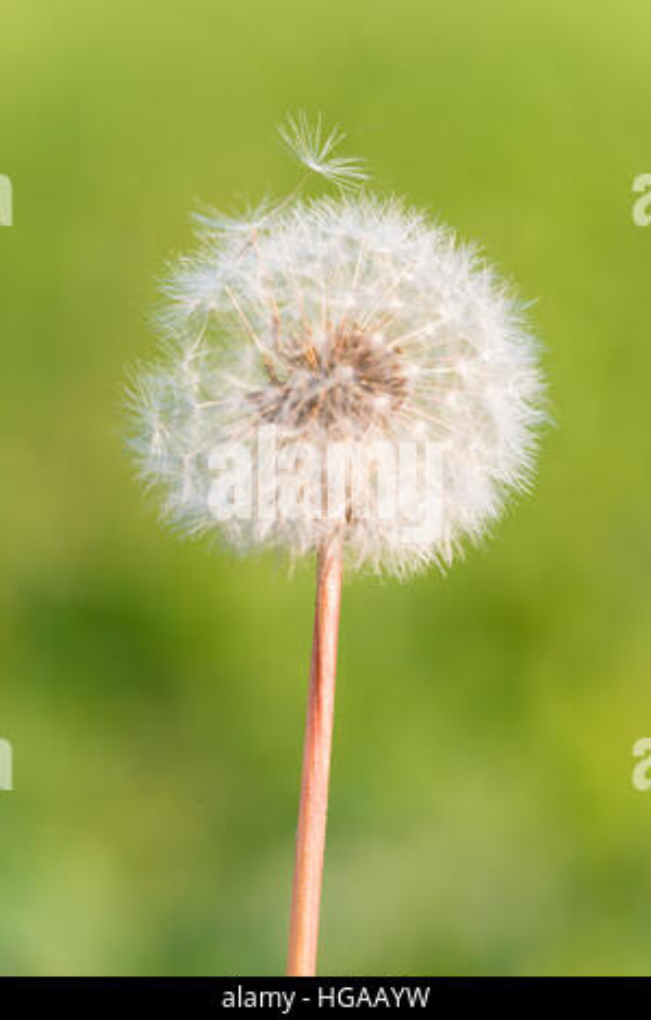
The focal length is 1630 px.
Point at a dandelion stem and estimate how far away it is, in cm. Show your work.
Location: (317, 767)
Edge pixels: (300, 975), (330, 541)
Span in the image = sqrt((330 - 300)**2 + (975 - 541)**2) = 435 px
Physical span ~ 5.0 cm
Distance = focal length * physical span / span in the image = 1630 * 5.0 / 435 = 18.7 cm
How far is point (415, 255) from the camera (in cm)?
21.4
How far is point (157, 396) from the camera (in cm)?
21.6
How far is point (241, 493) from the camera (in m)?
0.20
